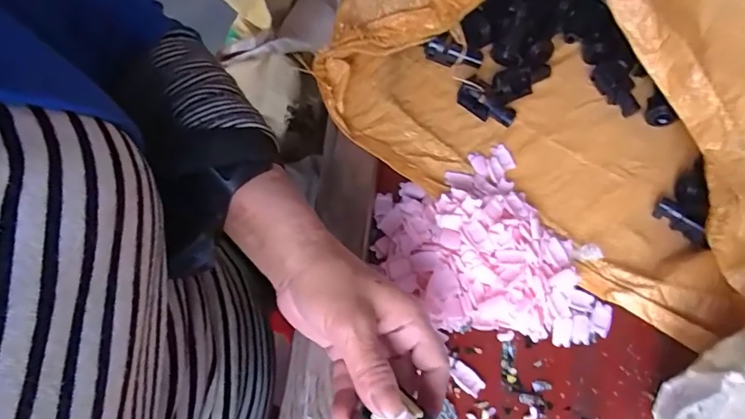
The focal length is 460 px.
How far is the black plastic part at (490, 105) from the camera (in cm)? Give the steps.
Edge pixels: (459, 84), (511, 124)
Physical span ≈ 5.6 cm
Apparent span = sqrt((511 - 459)^2 + (124 - 84)^2) = 66 px
Depth = focal length * physical span / apparent span = 460 * 5.6 / 66 = 39.0 cm
